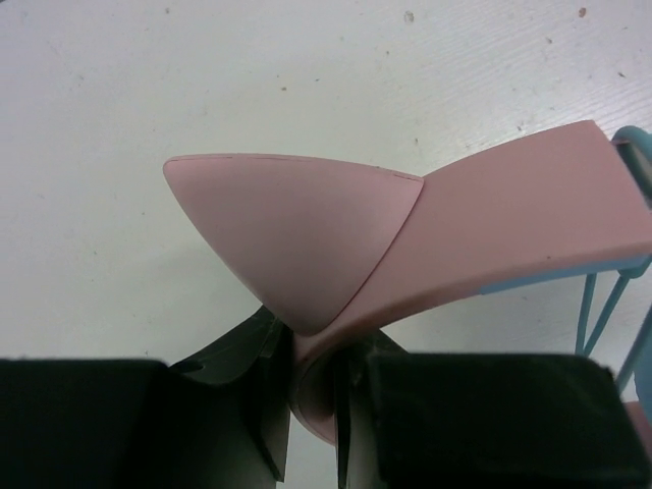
Find the distance between the pink headband at (x=509, y=218) and the camera. No need to be exact. Don't use digits.
Answer: eight centimetres
Which is nearest the camera out of point (x=561, y=323) and point (x=348, y=309)?
Answer: point (x=348, y=309)
need distance the pink ear-like bump at (x=296, y=229) to the pink headband at (x=509, y=218)
No need to be exact. Don't use digits.
Answer: five centimetres
what depth is point (x=332, y=65) at
No need to be exact. Don't use digits.
Answer: twenty-eight centimetres
